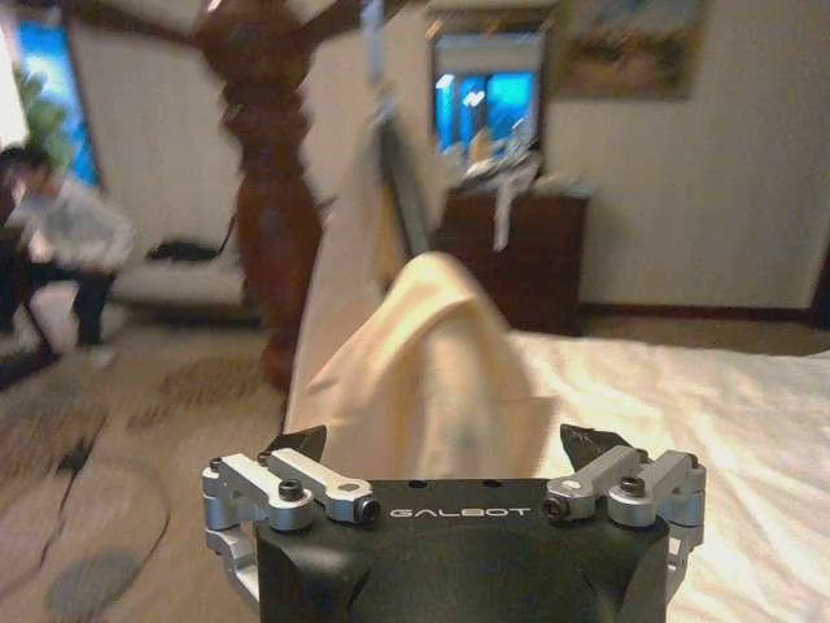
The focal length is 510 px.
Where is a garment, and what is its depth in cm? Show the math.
Position in the image: (82, 232)
Edges: (49, 258), (101, 198)
Size in the image = sqrt((101 - 49)**2 + (258 - 198)**2) = 79 px
Actual size ~ 44.1 cm
Depth = focal length * actual size / size in the image = 510 * 44.1 / 79 = 284.7 cm
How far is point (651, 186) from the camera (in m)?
3.284
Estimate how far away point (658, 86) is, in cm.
306.8
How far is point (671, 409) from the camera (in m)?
1.269
